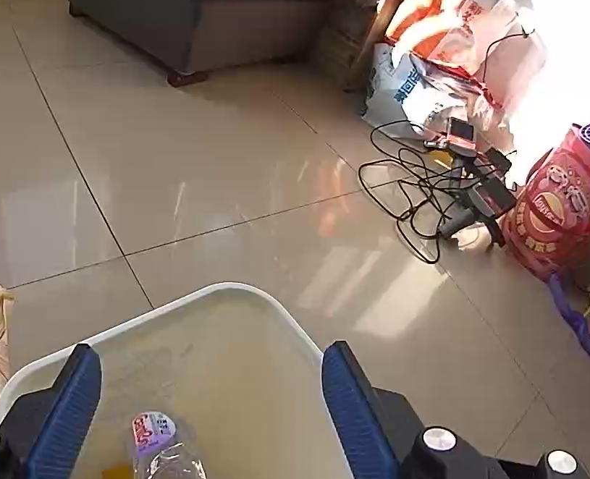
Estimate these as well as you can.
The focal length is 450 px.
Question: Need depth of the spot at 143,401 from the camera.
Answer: 37.3cm

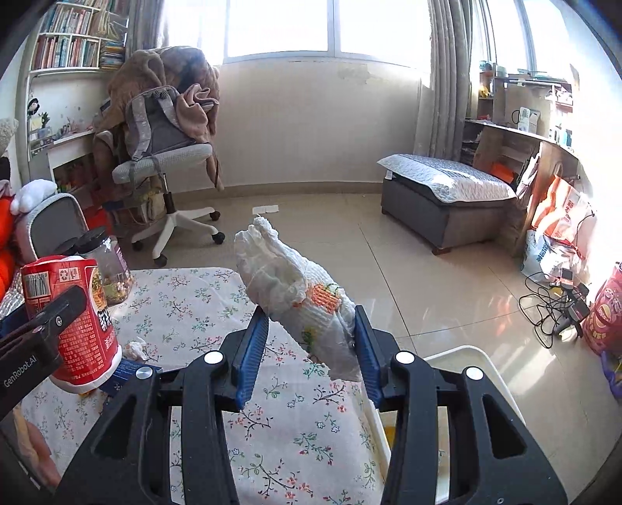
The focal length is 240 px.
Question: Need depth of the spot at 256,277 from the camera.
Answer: 11.0cm

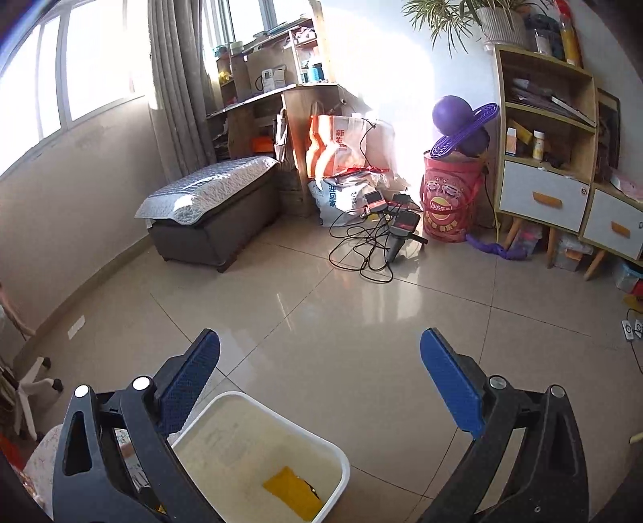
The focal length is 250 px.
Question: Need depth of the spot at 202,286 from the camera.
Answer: 97.5cm

